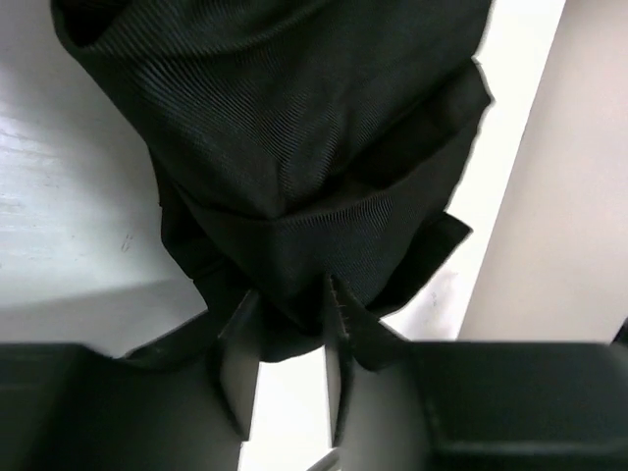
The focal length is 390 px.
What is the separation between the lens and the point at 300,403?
0.933 ft

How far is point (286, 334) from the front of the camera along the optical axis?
151mm

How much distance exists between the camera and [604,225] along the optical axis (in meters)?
0.630

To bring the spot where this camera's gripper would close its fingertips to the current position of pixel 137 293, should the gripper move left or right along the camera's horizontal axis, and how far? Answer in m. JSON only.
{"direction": "left", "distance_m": 0.060}

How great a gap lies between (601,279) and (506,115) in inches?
13.50

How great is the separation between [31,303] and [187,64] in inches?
3.56

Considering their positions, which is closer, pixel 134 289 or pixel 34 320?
pixel 34 320

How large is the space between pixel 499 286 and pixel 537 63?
384 mm

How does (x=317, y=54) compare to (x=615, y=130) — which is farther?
(x=615, y=130)

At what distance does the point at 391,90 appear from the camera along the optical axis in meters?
0.157

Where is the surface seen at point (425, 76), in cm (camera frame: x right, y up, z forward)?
(5.4, 7.4, 17.3)

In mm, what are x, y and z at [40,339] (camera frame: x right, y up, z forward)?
(-87, -33, 125)

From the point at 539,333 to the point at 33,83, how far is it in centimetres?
78.7

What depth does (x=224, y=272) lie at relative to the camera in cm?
13.8

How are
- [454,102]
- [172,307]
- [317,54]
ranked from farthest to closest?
1. [454,102]
2. [172,307]
3. [317,54]

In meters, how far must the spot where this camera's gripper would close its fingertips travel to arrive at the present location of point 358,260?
0.027

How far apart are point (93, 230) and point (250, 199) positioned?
0.194 feet

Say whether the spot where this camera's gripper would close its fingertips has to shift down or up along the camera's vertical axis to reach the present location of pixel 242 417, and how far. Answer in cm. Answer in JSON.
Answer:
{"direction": "down", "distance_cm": 3.0}

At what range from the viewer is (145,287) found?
0.493 ft

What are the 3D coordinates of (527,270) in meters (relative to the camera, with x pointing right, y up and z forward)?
(0.402, -0.057, 0.696)

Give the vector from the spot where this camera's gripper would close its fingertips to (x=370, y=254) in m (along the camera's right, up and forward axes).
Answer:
(0.031, 0.011, 0.004)

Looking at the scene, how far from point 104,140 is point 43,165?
19 millimetres

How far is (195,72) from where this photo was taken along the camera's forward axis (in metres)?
0.088

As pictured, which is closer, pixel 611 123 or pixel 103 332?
pixel 103 332

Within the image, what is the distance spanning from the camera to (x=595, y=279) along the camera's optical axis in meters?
0.636

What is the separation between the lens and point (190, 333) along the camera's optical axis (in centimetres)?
8.7

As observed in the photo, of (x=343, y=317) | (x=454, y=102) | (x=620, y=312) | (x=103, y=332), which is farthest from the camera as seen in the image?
(x=620, y=312)
